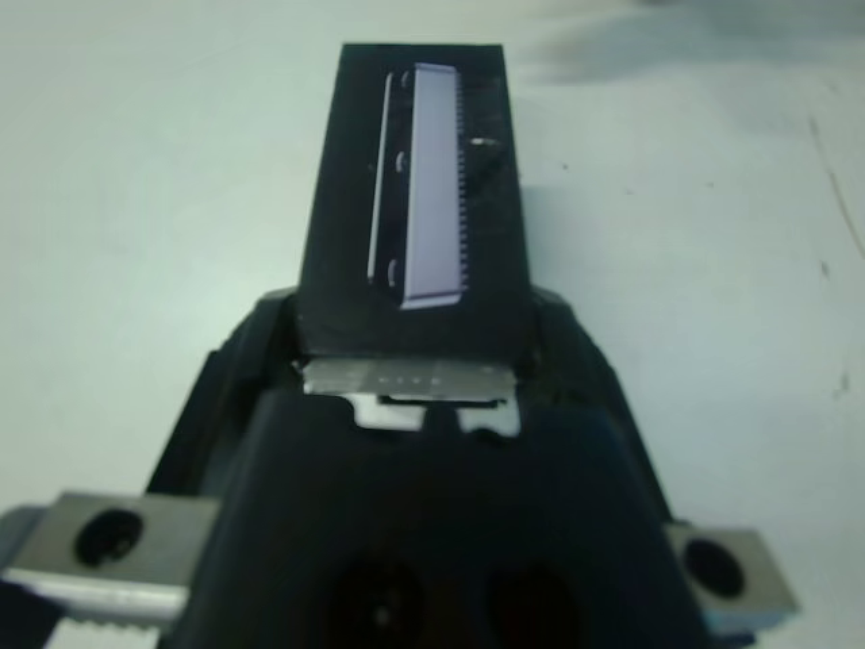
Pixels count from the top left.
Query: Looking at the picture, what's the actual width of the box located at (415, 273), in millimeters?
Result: 53 millimeters
